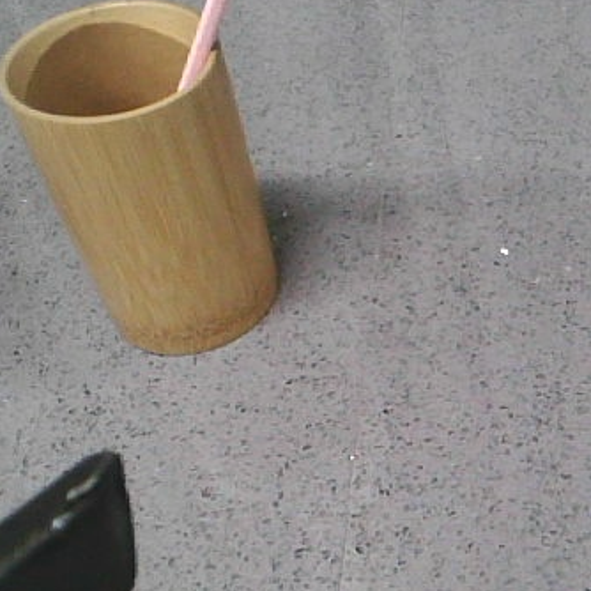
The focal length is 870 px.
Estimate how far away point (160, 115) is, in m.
0.297
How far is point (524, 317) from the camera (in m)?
0.393
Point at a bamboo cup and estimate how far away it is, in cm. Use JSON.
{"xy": [145, 167], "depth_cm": 30.7}
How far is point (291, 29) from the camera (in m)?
0.572
